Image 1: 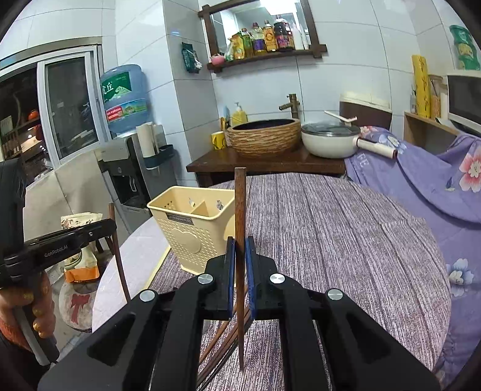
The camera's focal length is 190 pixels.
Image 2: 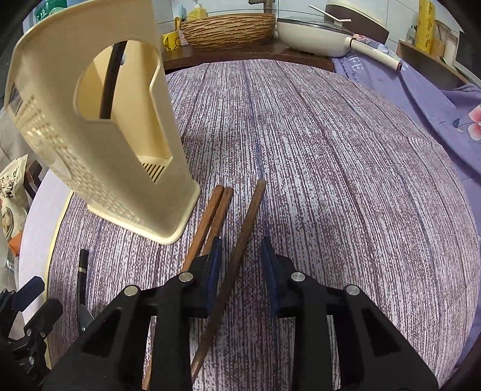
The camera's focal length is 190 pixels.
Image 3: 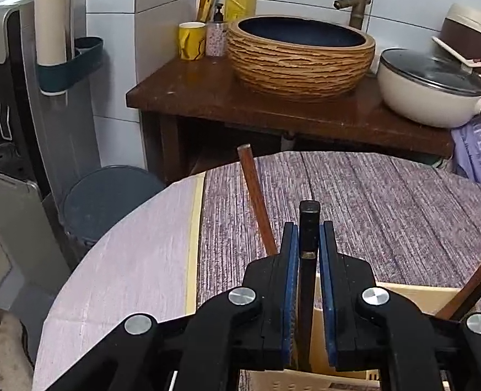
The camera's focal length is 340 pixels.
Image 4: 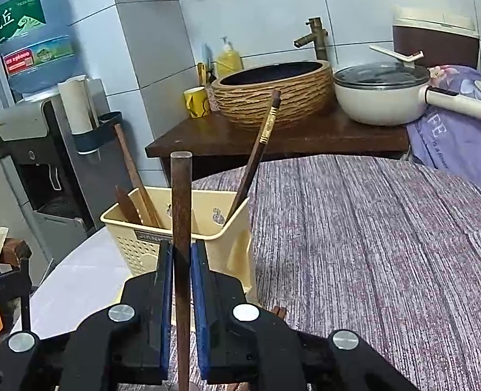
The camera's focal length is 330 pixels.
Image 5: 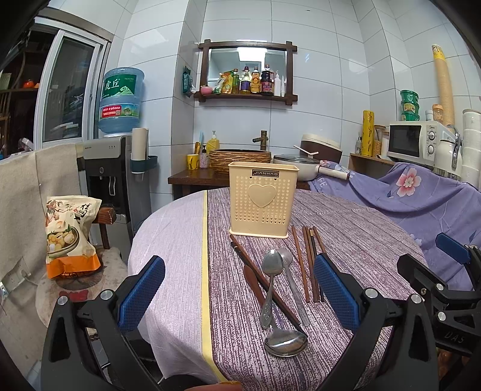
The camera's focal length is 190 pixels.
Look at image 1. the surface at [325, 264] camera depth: 29.9 cm
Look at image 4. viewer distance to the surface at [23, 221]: 106.8 cm
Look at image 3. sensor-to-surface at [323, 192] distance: 50.6 cm
